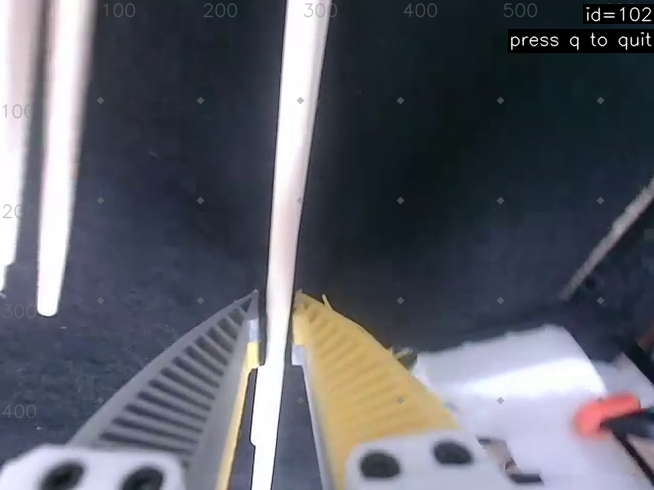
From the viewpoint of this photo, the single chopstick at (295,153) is 11.6 cm away.
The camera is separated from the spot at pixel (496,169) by 13.5 cm.
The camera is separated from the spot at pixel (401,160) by 12.9 cm.
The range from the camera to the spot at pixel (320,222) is 13.9 cm.
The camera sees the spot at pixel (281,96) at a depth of 11.3 cm.
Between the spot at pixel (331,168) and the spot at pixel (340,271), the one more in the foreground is the spot at pixel (331,168).
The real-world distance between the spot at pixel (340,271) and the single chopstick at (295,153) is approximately 4.9 cm.
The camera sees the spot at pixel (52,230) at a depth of 13.1 cm.
